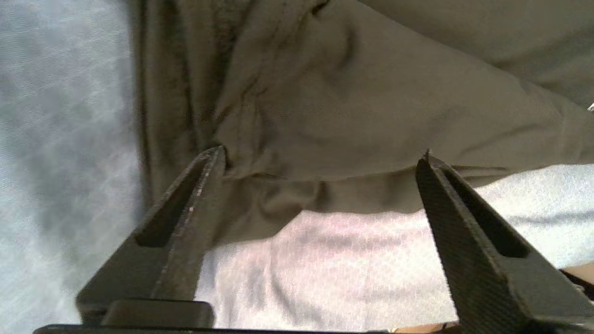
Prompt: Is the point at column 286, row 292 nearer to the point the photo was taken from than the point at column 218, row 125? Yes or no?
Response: No

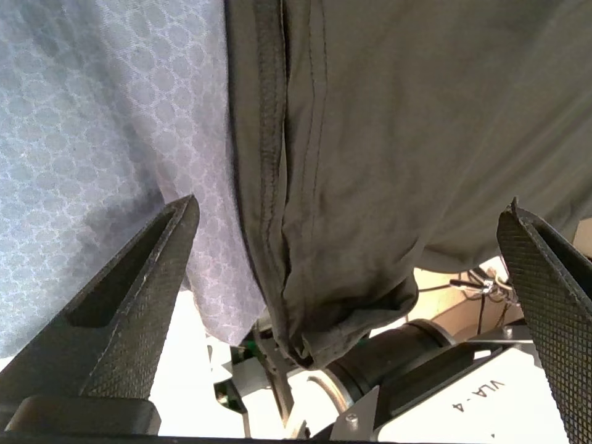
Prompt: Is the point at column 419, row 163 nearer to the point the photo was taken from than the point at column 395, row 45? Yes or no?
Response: No

